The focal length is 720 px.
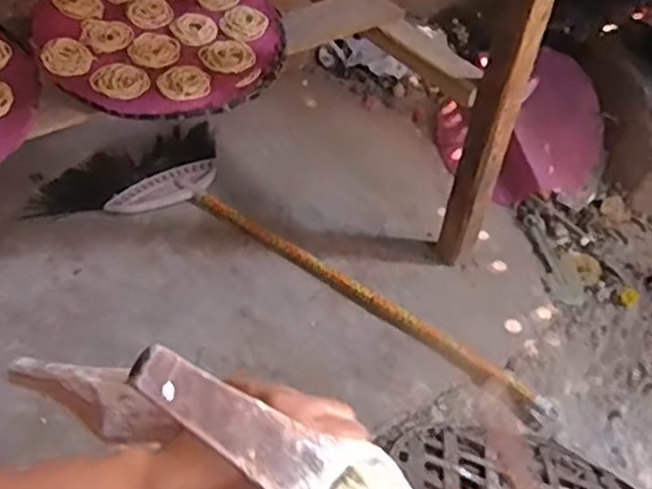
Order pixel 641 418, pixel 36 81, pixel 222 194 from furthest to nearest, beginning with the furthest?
1. pixel 222 194
2. pixel 641 418
3. pixel 36 81

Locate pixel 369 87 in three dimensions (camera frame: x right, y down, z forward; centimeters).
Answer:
(9.8, -36.1, 162.9)

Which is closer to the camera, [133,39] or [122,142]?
[133,39]

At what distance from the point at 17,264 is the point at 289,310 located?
45.7cm

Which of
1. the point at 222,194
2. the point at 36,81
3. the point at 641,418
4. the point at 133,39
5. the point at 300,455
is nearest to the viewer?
the point at 300,455

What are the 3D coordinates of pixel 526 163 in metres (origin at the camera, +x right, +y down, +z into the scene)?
(0.379, -0.160, 1.423)

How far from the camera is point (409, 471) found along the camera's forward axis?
0.854 metres

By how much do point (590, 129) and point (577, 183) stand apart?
0.434 ft

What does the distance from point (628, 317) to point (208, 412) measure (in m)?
1.060

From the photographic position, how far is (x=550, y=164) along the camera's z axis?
4.639ft

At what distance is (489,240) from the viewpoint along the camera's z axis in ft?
4.308

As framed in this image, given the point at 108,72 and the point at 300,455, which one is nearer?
the point at 300,455

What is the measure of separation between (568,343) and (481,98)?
40.9 cm

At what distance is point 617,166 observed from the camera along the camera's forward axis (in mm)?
1381

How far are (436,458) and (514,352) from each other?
0.302 metres

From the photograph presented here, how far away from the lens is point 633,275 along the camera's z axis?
4.274ft

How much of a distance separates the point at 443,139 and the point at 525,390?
0.584m

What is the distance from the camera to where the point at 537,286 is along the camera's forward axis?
1247mm

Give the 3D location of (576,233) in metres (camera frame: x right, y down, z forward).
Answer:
(0.440, -0.027, 1.352)

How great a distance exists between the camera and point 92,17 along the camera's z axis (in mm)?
997

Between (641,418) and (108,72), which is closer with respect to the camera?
(108,72)

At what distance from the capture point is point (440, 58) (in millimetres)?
1132

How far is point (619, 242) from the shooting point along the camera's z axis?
53.34 inches
